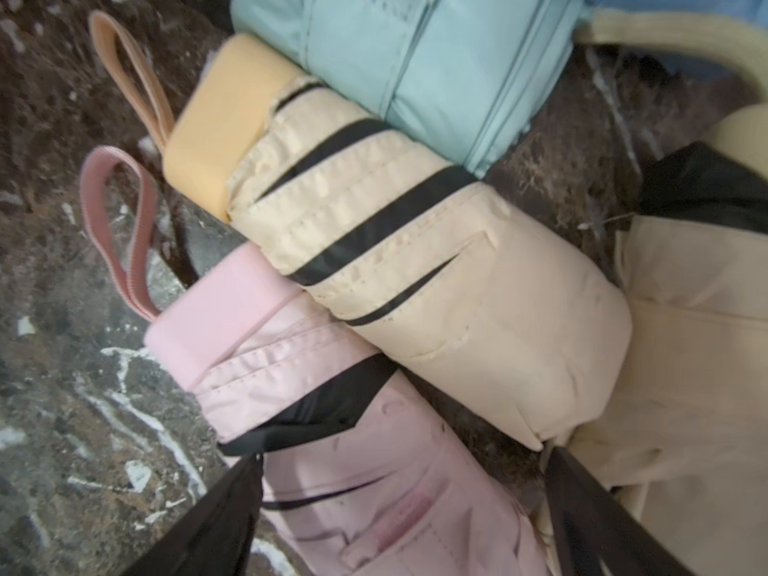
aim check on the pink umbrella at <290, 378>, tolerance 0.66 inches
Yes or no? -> No.
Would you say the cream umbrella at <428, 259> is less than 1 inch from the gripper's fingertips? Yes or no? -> No.
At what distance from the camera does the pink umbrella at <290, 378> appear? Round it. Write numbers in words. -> Four inches.
